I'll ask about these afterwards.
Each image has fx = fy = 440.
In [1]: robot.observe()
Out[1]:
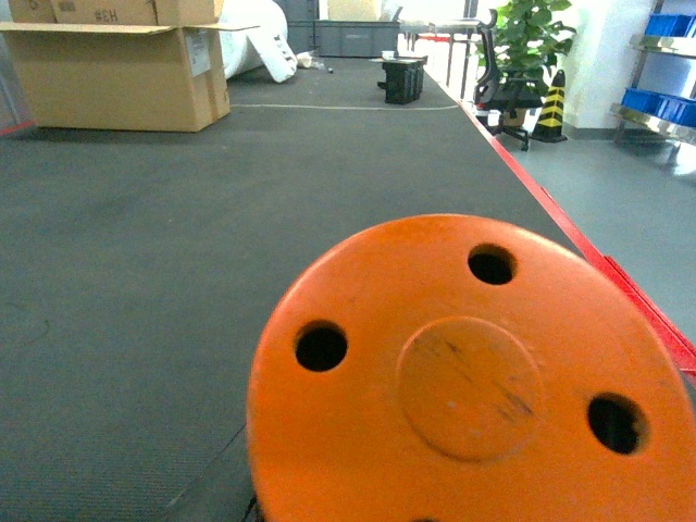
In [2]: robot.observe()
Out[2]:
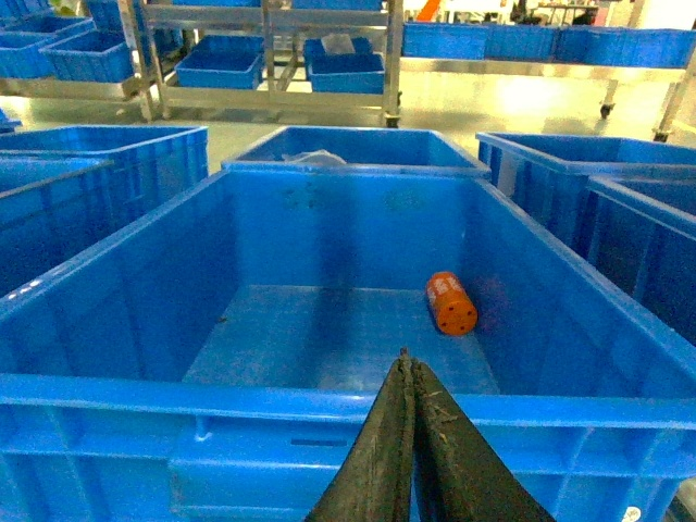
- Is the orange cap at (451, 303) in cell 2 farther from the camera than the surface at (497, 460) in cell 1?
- Yes
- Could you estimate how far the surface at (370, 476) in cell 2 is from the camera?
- About 6.4 cm
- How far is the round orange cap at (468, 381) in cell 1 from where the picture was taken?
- About 7.6 cm
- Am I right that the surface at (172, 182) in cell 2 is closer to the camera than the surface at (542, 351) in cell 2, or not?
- No
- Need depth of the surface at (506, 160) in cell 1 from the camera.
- About 98.6 cm
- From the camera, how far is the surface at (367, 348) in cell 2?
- About 47.1 cm
